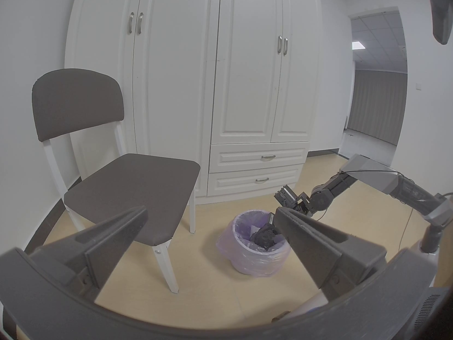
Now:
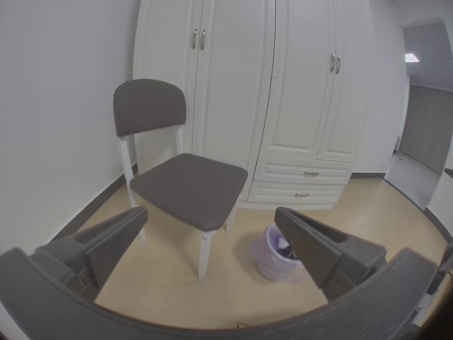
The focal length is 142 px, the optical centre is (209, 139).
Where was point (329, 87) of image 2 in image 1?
[278, 69]
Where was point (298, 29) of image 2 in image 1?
[244, 11]
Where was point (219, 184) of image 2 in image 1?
[166, 183]
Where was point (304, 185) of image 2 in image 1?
[262, 170]
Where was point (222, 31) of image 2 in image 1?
[162, 14]
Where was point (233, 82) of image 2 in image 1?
[174, 68]
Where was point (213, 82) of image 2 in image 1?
[153, 69]
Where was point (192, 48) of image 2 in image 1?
[129, 33]
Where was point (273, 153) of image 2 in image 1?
[226, 141]
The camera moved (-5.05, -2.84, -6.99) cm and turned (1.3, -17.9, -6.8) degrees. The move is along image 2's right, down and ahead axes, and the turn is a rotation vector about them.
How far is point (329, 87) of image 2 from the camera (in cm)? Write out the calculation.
In image 1: (278, 69)
Lens distortion: too large to triangulate
Depth by eye ≈ 64.6 cm
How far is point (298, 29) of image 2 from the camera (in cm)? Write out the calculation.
In image 1: (244, 11)
Lens distortion: too large to triangulate
Depth by eye ≈ 57.2 cm
